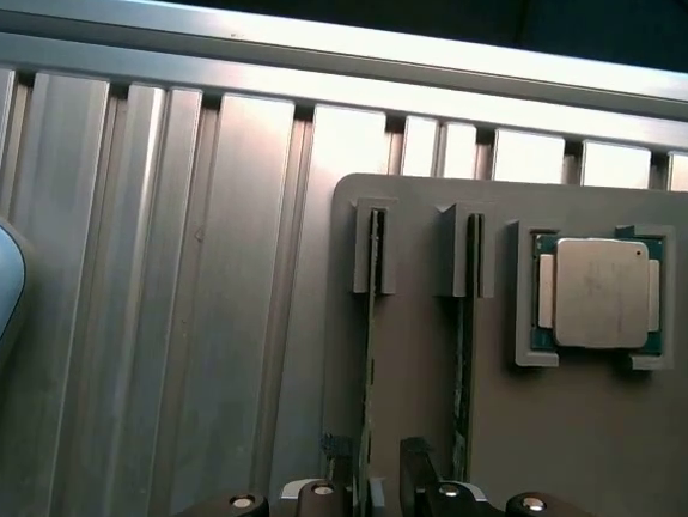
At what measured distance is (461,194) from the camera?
0.648ft

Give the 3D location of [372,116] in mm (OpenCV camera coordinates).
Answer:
(13, -62, 206)

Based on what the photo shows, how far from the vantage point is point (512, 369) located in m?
0.191

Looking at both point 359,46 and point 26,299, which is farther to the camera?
point 359,46

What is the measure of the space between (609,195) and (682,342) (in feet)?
0.228

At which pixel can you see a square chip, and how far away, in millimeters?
(600, 297), 180 millimeters

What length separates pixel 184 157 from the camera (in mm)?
204

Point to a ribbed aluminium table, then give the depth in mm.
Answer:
[153, 275], 200 mm

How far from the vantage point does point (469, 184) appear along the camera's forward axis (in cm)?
19.8

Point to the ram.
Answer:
(372, 335)

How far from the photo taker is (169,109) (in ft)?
0.673

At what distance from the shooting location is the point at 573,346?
0.180 meters

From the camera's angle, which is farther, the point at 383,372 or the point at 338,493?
the point at 383,372

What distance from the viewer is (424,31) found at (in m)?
1.069

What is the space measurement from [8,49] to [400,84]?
16.8 cm

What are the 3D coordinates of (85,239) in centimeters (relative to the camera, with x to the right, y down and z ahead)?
(-10.9, -0.8, 20.0)

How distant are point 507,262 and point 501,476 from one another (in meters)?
0.088

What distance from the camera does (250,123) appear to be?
205 mm

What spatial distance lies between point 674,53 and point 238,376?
1340mm
